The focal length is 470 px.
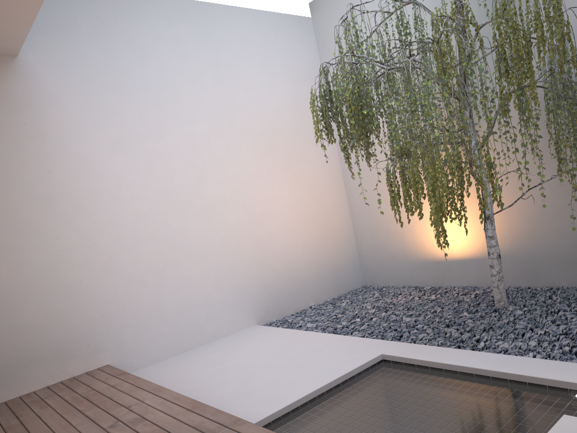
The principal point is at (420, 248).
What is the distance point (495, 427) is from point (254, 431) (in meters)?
1.10

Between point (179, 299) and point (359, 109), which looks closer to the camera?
point (359, 109)

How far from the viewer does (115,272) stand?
12.9 ft

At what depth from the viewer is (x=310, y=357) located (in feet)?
11.4

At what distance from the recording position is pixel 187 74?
443cm

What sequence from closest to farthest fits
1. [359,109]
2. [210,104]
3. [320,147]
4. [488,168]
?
[488,168], [359,109], [210,104], [320,147]

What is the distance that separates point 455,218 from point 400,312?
162 cm

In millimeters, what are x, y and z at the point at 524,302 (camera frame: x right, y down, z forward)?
(860, 448, 3937)

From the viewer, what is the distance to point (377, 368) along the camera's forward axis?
3.14m

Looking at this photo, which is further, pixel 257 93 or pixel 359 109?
pixel 257 93

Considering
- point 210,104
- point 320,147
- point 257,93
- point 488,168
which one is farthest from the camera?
point 320,147

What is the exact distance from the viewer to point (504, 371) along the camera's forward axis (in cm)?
260

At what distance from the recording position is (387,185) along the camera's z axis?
3273 mm

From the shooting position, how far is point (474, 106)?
2.73 metres

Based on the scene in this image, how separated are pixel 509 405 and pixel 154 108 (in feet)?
13.0

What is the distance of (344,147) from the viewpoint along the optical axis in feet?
11.2

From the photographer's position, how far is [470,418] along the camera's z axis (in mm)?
2268

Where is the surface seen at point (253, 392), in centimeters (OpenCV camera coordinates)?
(-105, 92, 301)

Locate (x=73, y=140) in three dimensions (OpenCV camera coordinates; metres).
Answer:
(-2.79, -0.86, 3.77)

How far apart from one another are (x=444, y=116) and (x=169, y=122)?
2494mm

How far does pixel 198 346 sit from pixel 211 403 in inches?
64.3

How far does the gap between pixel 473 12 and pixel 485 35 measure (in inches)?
9.3
